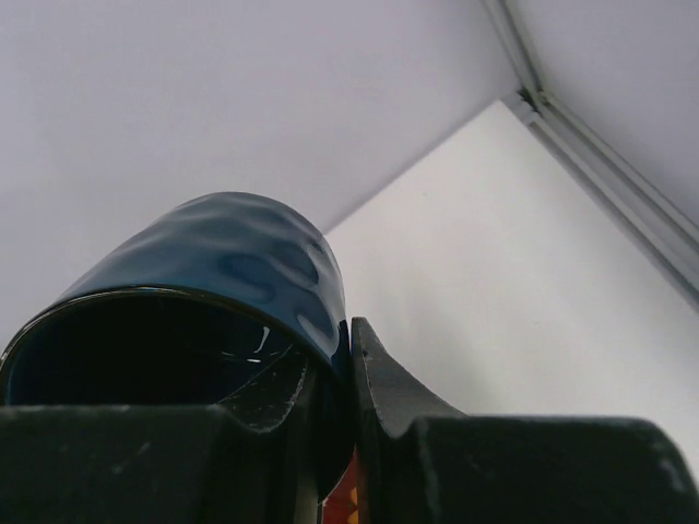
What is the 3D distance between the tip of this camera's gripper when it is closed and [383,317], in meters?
0.49

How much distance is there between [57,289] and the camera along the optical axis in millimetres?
713

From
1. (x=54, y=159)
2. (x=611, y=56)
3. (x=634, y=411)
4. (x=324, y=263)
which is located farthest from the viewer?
(x=54, y=159)

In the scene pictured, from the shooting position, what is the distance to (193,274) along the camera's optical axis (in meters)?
0.10

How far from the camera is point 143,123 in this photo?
1.767 ft

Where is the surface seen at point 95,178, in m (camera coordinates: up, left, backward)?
(0.119, 0.346, -0.578)

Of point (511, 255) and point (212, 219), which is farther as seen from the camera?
point (511, 255)

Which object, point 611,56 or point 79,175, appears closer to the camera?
point 611,56

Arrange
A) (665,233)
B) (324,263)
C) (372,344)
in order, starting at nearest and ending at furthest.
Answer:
(372,344) → (324,263) → (665,233)

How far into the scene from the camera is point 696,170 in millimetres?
372

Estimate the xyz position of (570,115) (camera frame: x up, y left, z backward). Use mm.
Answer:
(207, -304, -582)

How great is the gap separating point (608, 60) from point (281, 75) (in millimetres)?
364

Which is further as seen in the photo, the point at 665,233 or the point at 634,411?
the point at 665,233

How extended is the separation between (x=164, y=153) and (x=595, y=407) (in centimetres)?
60.5

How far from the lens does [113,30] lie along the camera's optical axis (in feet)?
1.48

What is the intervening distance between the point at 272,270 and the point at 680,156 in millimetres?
428

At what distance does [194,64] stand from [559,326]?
0.52 m

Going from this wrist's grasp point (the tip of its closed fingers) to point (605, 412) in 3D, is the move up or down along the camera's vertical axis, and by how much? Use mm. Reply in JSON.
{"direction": "down", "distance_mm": 129}

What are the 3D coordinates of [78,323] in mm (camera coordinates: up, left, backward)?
(-17, 82, -128)

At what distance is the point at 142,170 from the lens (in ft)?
1.93

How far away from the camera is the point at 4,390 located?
10.6cm

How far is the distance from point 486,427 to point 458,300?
0.56m

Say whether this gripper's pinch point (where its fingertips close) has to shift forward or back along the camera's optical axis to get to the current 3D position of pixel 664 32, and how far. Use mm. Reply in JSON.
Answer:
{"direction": "forward", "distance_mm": 144}

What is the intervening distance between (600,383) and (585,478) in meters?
0.49

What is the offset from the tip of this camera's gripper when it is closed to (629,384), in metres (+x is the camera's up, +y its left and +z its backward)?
(-0.100, -0.286, -0.277)

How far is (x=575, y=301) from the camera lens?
1.591ft

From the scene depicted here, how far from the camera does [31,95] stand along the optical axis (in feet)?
1.56
